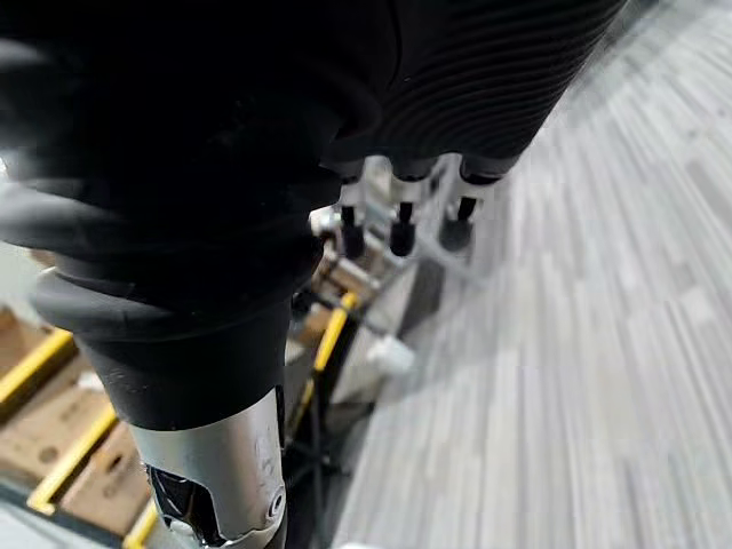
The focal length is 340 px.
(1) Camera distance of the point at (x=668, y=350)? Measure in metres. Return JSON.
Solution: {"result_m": 0.649}
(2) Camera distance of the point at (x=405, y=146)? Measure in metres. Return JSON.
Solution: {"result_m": 0.085}
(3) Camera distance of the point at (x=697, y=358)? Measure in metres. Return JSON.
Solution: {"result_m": 0.597}
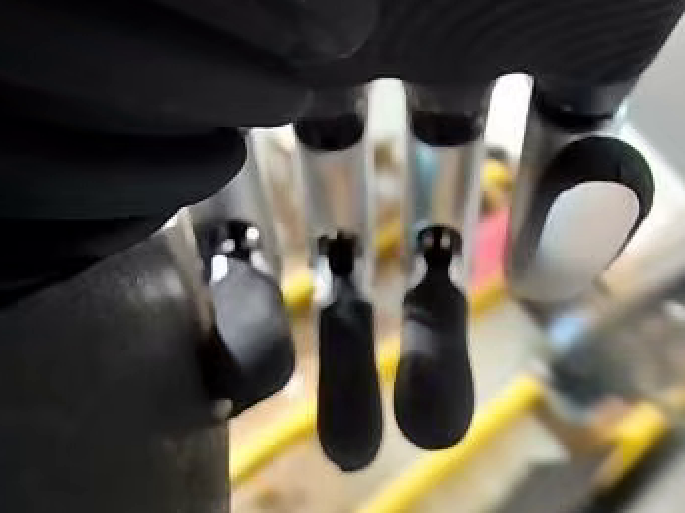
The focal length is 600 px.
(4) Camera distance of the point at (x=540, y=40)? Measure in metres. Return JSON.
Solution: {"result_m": 0.079}
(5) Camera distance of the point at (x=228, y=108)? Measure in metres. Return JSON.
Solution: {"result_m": 0.066}
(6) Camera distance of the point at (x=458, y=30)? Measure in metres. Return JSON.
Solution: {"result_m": 0.080}
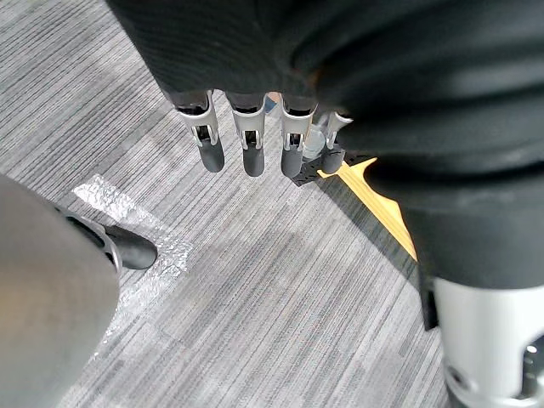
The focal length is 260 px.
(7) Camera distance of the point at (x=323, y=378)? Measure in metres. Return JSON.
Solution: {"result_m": 0.659}
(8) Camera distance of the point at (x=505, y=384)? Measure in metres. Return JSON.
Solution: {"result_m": 0.081}
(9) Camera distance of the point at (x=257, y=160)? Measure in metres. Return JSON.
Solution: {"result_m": 0.186}
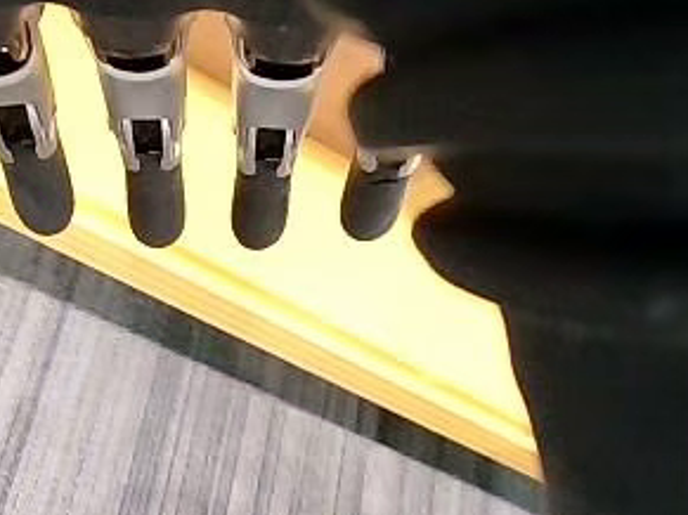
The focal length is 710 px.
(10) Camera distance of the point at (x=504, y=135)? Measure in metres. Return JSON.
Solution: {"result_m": 0.063}
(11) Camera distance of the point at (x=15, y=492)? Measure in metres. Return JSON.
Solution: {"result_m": 0.504}
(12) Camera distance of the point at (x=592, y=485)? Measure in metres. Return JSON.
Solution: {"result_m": 0.068}
